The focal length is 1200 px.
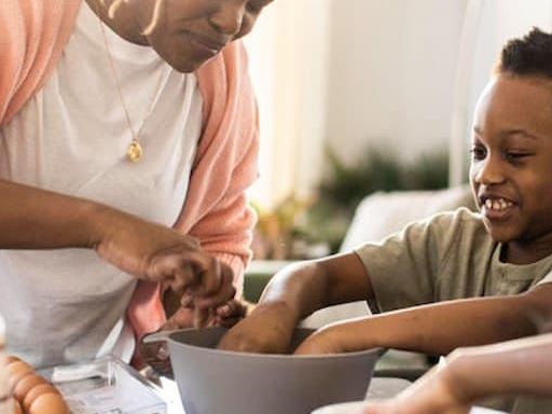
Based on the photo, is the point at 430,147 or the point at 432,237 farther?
the point at 430,147

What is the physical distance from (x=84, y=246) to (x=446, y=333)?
325mm

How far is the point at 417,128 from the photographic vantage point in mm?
4990

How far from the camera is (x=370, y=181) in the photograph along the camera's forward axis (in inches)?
190

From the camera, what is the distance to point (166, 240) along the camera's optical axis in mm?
1029

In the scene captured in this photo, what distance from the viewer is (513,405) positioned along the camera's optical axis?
3.51 feet

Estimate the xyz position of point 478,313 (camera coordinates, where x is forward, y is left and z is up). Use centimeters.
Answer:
(103, -18, -9)

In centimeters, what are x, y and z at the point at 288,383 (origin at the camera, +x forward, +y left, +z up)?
(86, -1, -13)

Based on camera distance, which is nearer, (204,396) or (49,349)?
(204,396)

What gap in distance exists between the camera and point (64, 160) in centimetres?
126

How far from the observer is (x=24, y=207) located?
106 centimetres

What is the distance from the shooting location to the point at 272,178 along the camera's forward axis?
4.74 metres

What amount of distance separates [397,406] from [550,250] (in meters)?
0.55

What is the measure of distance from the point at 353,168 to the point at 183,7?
3709 millimetres

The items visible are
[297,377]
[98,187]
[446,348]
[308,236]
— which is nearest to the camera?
[297,377]

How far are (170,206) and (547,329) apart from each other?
48 centimetres

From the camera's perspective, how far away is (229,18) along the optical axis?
113cm

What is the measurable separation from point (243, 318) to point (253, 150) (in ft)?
1.14

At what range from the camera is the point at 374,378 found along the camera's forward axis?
108cm

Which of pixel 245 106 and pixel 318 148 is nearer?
pixel 245 106

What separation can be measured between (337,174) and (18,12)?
3.66 metres

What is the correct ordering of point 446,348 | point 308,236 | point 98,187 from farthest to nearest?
point 308,236, point 98,187, point 446,348

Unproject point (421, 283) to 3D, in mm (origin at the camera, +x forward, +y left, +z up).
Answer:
(1293, -157, -82)
